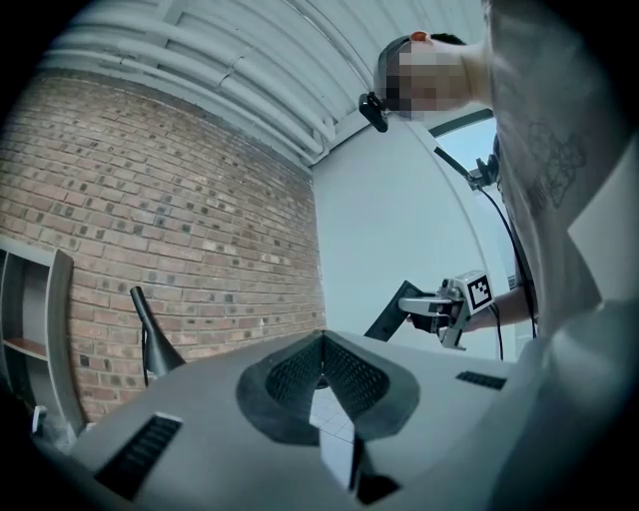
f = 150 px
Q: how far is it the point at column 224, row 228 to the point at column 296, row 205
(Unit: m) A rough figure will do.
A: Around 0.66 metres.
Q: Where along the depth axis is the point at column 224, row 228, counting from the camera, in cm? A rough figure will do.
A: Around 71 centimetres.
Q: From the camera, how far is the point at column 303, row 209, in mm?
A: Around 1285 millimetres.
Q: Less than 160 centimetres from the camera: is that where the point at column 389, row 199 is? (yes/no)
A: Yes.
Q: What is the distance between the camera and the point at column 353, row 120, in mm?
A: Around 1198 millimetres.
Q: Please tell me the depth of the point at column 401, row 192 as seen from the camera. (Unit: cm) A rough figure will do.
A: Around 92 centimetres.
